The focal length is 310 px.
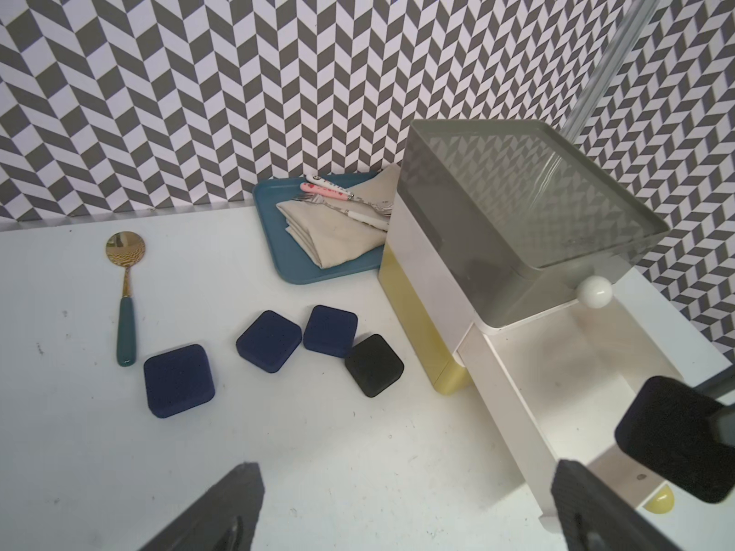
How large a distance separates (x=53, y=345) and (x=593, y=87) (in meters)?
1.023

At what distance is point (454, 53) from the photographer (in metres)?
0.525

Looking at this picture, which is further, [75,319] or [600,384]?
[75,319]

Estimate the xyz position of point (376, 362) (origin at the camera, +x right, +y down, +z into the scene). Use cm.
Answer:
(1.4, 10.2, 37.3)

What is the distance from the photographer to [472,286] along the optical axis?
0.879 ft

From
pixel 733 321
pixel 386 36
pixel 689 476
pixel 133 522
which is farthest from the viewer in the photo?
pixel 733 321

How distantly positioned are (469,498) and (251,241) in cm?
42.9

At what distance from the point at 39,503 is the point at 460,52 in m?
0.730

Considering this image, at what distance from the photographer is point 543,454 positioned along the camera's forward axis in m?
0.238

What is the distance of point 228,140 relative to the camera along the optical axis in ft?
1.586

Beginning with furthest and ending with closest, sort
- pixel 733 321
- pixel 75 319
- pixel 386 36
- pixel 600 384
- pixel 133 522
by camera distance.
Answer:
pixel 733 321 → pixel 386 36 → pixel 75 319 → pixel 600 384 → pixel 133 522

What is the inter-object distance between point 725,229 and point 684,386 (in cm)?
60.3

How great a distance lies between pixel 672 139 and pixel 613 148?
109 mm

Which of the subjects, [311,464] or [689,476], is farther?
[311,464]

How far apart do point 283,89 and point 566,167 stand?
0.387m

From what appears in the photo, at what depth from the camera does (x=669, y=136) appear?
58.5cm

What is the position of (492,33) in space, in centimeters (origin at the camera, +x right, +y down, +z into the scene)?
(21.2, -37.8, 52.5)

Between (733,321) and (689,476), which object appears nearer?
(689,476)

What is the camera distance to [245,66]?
428 mm

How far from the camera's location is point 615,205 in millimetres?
305

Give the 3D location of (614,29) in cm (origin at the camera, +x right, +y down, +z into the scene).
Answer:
(49.6, -46.3, 61.0)

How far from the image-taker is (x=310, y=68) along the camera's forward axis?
0.458 m

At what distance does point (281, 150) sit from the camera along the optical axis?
524 mm
